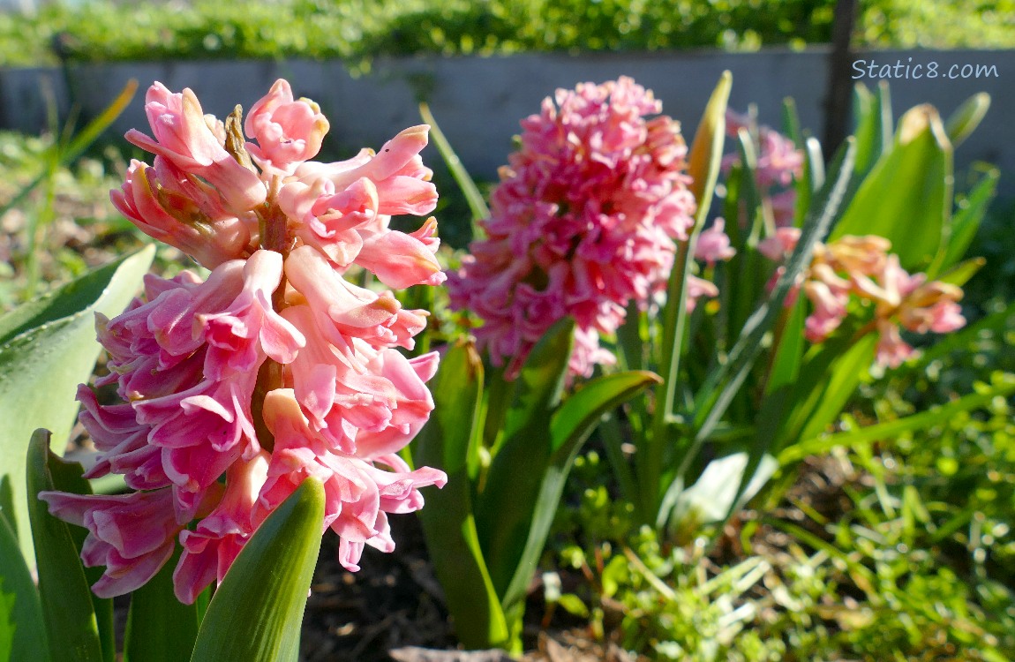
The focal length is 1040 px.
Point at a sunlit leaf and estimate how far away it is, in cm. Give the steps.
Location: (458, 501)
Edges: (448, 349), (470, 648)
Size in pixels = √((470 − 448)² + (648 − 349)²) = 300 px
Actual size ≈ 10.5 cm
Depth = focal length × actual size ÷ size in pixels = 1040 × 10.5 ÷ 300 = 36.4 cm
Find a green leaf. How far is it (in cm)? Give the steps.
Location: (678, 288)
Edges: (642, 510), (724, 71)
Size in pixels = √((724 − 642)² + (510 − 71)²) = 447 px
Actual size ≈ 18.0 cm
Depth = focal length × actual size ÷ size in pixels = 1040 × 18.0 ÷ 447 = 41.9 cm
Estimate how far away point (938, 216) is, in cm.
53.9
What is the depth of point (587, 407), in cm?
37.3
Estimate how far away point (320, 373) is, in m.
0.247
